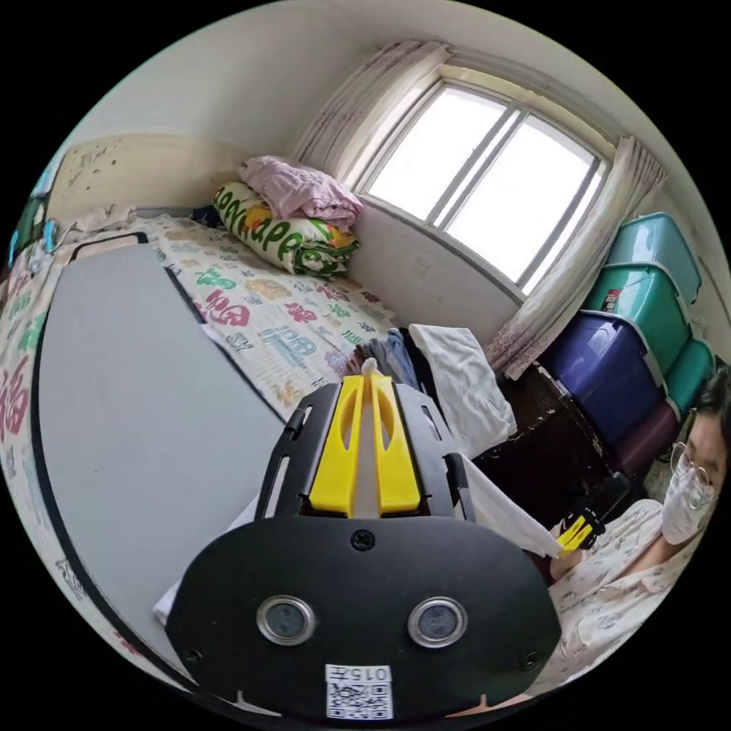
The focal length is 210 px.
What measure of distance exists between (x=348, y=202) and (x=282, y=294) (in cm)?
102.5

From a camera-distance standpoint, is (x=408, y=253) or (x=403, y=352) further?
(x=408, y=253)

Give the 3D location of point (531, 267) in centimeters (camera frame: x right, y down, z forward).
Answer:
(148.9, -95.9, 145.8)

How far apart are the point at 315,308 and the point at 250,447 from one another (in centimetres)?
95.9

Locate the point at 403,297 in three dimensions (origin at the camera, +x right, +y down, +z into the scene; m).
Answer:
(0.338, -0.707, 1.899)

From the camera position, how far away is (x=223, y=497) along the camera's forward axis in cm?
33.8

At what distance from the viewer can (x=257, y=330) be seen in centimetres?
80.4

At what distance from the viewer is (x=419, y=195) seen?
1.642 m

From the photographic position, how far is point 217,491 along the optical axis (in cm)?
34.1

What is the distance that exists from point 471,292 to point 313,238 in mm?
1323

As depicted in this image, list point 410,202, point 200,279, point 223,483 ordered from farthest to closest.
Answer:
point 410,202 > point 200,279 > point 223,483

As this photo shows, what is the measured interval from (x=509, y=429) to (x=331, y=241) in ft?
5.710

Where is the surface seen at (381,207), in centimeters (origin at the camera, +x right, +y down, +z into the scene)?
(12.7, -147.0, 156.2)

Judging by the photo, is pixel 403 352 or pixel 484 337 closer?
pixel 403 352

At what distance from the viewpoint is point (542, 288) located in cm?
126.5

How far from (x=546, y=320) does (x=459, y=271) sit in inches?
31.48

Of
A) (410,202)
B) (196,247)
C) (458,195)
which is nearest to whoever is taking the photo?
(196,247)

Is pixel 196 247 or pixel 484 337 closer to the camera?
pixel 196 247

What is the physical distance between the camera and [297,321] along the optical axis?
1.012m

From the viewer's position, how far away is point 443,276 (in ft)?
5.401

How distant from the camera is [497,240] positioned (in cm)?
150.8

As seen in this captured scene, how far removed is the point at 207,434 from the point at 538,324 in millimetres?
1916

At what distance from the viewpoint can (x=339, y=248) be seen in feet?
5.404
